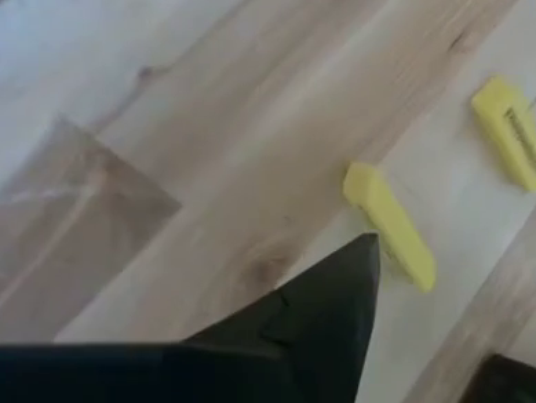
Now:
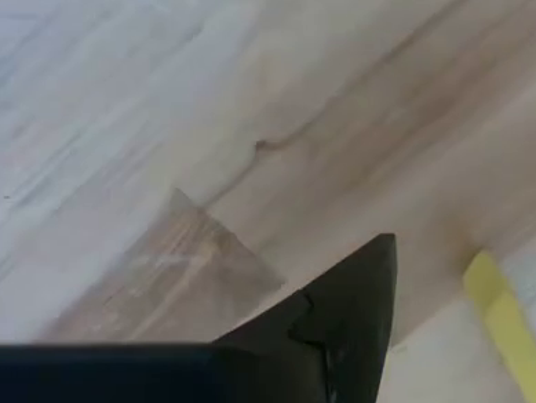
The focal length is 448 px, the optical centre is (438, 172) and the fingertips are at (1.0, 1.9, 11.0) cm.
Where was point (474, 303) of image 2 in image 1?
[358, 208]
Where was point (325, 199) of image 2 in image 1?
[210, 121]
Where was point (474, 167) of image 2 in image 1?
[335, 89]
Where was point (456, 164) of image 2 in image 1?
[320, 87]
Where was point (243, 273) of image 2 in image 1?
[137, 199]
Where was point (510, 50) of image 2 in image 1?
out of view
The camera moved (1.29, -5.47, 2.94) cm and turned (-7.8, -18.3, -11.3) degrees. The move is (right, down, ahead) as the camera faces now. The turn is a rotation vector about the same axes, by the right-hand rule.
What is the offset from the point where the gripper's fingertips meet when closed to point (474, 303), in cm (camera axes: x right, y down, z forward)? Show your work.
Same point in image 1: (358, 208)
Lens distortion: small
Corrected for the turn = (358, 208) rotated by (7.8, 18.3, 11.3) degrees = (502, 145)
Parallax in y = 145 − 303 = -158 px
Pixels from centre = 145 − 172 = -27 px
Depth = (focal length × move down − pixels from centre × move ahead) ÷ parallax = (448 × (-5.47) − (-27) × 2.94) ÷ (-158) = (-2450.56 − (-79.38)) ÷ (-158) = -2371.18 ÷ (-158) = 15.0 cm
Right of the camera = (x − centre x) × depth ÷ focal length = (474 − 438) × 15.0 ÷ 448 = 1.2 cm
Down from the camera = (y − centre y) × depth ÷ focal length = (303 − 172) × 15.0 ÷ 448 = 4.4 cm
From the fingertips = (right, down, depth) − fingertips = (1.2, 4.4, 15.0) − (1.0, 1.9, 11.0) = (0.2, 2.5, 4.0) cm
If I closed now, would that point be between the fingertips? no
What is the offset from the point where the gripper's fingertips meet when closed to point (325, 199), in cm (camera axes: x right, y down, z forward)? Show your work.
Same point in image 1: (210, 121)
Lens distortion: small
Corrected for the turn = (210, 121) rotated by (7.8, 18.3, 11.3) degrees = (384, 38)
Parallax in y = 38 − 199 = -161 px
Pixels from centre = 38 − 172 = -134 px
Depth = (focal length × move down − pixels from centre × move ahead) ÷ parallax = (448 × (-5.47) − (-134) × 2.94) ÷ (-161) = (-2450.56 − (-393.96)) ÷ (-161) = -2056.6 ÷ (-161) = 12.8 cm
Right of the camera = (x − centre x) × depth ÷ focal length = (325 − 438) × 12.8 ÷ 448 = -3.2 cm
Down from the camera = (y − centre y) × depth ÷ focal length = (199 − 172) × 12.8 ÷ 448 = 0.8 cm
From the fingertips = (right, down, depth) − fingertips = (-3.2, 0.8, 12.8) − (1.0, 1.9, 11.0) = (-4.2, -1.1, 1.8) cm
If I closed now, would that point be between the fingertips? no
